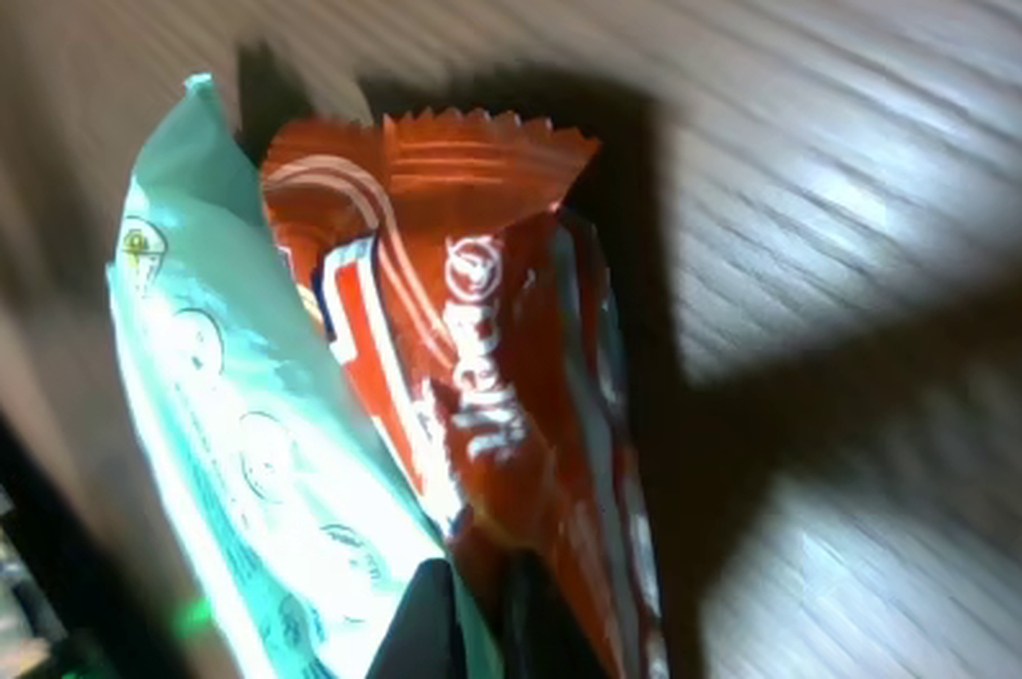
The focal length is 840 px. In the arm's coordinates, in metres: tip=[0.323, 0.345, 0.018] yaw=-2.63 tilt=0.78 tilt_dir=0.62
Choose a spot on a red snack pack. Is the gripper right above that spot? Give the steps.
Red snack pack: pixel (454, 281)
Going straight down, the gripper lands at: (613, 504)
Offset right in the picture ≈ -0.006 m
Offset up in the picture ≈ 0.040 m
Picture right, in the arm's axes = (cos(yaw), sin(yaw)) = (cos(-2.63), sin(-2.63)) = (-0.872, -0.490)
Picture up, in the arm's axes = (-sin(yaw), cos(yaw)) = (0.490, -0.872)
Move = offset right · picture right + offset up · picture up = -0.006 · (-0.872, -0.490) + 0.040 · (0.490, -0.872) = (0.025, -0.032) m
Goal = tip + move = (0.323, 0.345) + (0.025, -0.032) = (0.348, 0.313) m
Distance to move = √(0.025² + (-0.032)²) = 0.041 m
Lined up (within 0.02 m)? 0.041 ≥ 0.02, so no
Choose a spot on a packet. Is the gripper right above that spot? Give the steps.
Packet: pixel (305, 533)
Going straight down, the gripper lands at: (613, 504)
Offset right in the picture ≈ -0.027 m
Offset up in the picture ≈ -0.003 m
Picture right, in the arm's axes = (cos(yaw), sin(yaw)) = (cos(-2.63), sin(-2.63)) = (-0.872, -0.490)
Picture up, in the arm's axes = (-sin(yaw), cos(yaw)) = (0.490, -0.872)
Move = offset right · picture right + offset up · picture up = -0.027 · (-0.872, -0.490) + (-0.003) · (0.490, -0.872) = (0.022, 0.016) m
Goal = tip + move = (0.323, 0.345) + (0.022, 0.016) = (0.345, 0.361) m
Distance to move = √(0.022² + 0.016²) = 0.027 m
Lined up (within 0.02 m)? 0.027 ≥ 0.02, so no
